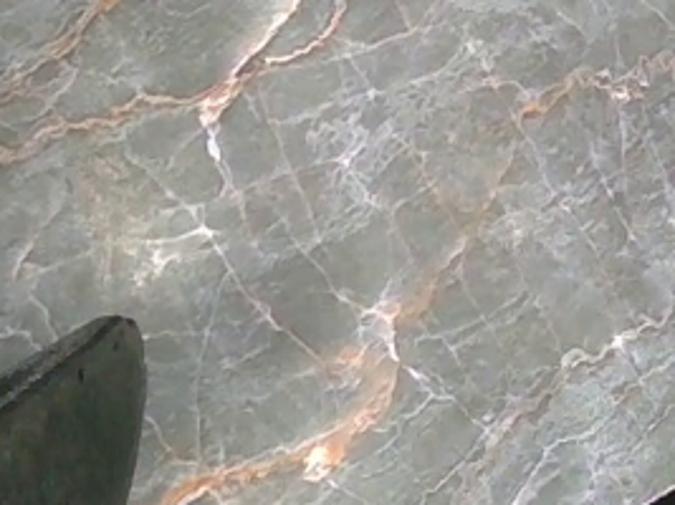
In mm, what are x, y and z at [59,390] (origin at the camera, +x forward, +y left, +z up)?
(121, 29, -14)

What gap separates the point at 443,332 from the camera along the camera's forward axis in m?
0.21

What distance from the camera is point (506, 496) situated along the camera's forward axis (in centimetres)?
21.9

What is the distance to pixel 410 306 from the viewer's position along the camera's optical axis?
20.8 cm

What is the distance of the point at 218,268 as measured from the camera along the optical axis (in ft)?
0.63

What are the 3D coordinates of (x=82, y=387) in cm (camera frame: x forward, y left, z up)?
(12.8, 2.8, -1.5)

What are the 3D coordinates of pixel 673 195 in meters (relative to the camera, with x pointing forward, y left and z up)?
(0.237, -0.075, 0.013)

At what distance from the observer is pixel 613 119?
0.23 m

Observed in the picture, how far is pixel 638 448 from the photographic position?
0.768 feet

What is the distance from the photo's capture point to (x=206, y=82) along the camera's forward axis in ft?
0.62

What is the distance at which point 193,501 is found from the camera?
191 mm

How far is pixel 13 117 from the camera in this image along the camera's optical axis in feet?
0.58
